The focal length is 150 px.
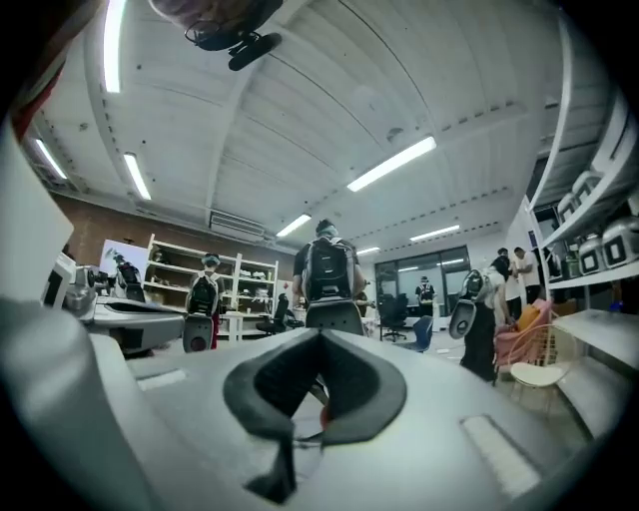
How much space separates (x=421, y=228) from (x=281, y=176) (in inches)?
148.07

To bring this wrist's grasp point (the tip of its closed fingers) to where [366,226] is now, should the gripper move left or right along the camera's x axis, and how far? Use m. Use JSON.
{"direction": "right", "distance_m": 1.208}

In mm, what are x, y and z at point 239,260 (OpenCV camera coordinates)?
(-1991, 123, 3348)

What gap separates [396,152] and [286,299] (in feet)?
11.005

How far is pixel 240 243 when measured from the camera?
4067 millimetres

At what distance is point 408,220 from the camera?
3.380 m

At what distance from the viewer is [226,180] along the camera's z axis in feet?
7.388

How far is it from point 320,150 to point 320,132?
27.2 centimetres

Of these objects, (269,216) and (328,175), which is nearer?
(328,175)

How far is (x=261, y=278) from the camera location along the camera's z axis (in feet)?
12.200

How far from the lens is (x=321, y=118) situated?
4.401ft

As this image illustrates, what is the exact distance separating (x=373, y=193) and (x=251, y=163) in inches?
84.85

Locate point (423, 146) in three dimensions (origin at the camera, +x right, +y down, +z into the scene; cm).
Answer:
(107.7, -115.9, 119.1)

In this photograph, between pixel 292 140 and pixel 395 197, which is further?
pixel 395 197

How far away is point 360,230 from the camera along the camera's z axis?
161.75 inches

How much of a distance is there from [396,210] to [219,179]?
361.1 centimetres

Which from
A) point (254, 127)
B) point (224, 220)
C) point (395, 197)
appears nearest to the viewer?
point (254, 127)

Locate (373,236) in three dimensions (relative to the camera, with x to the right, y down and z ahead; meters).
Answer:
(1.588, -0.605, 4.407)

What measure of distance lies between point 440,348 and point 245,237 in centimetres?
538.1

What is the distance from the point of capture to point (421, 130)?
129.9 centimetres

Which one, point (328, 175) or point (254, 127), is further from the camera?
point (328, 175)

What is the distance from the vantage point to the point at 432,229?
3660 mm

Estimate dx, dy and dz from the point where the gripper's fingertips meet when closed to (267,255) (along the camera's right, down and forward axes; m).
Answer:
(-1.706, -0.049, 4.434)

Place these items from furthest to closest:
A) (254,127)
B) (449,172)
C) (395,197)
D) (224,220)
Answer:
1. (224,220)
2. (395,197)
3. (449,172)
4. (254,127)

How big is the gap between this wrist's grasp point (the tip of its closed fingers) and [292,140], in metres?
2.199

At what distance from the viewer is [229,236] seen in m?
3.791
